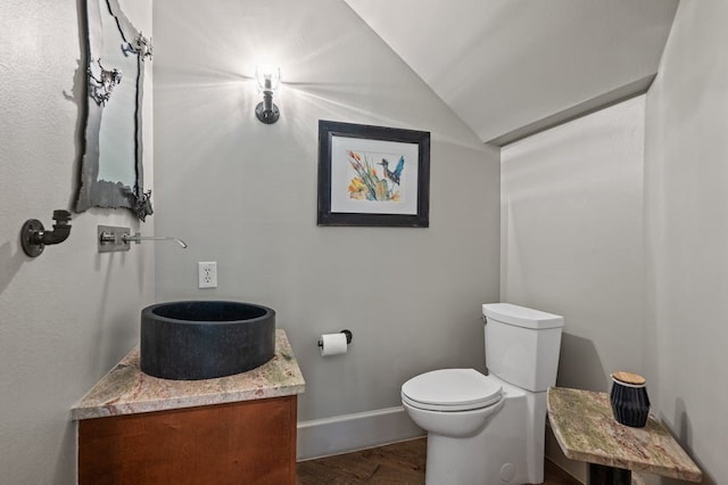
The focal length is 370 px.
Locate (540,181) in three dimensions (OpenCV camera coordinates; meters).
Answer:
(1.00, -0.34, 2.09)

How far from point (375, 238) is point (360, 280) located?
259mm

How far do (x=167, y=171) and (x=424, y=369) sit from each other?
5.84 ft

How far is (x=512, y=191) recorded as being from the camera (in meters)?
2.32

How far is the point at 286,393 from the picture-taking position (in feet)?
3.56

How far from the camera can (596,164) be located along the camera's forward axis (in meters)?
1.77

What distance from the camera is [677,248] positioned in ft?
4.17

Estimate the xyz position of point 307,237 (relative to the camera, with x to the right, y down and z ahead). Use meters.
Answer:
(-0.31, -0.03, 2.01)

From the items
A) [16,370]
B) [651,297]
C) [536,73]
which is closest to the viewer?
[16,370]

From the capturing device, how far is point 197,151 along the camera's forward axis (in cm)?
183

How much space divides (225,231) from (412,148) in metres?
1.16

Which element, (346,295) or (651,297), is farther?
(346,295)

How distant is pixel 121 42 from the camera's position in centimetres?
126

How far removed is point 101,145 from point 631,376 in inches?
73.0

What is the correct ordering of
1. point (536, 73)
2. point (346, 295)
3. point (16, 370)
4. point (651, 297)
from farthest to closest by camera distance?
point (346, 295), point (536, 73), point (651, 297), point (16, 370)

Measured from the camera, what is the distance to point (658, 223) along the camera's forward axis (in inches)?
56.3

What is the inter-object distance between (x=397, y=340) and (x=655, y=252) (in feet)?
4.32

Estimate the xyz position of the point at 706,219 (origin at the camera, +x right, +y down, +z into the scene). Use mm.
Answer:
(1004, -68, 1083)

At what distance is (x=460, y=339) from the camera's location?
2.32 metres

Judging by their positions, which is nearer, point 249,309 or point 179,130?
point 249,309

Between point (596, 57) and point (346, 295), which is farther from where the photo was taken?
point (346, 295)

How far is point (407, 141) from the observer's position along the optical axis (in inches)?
86.3

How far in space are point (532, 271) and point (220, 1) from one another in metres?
2.21
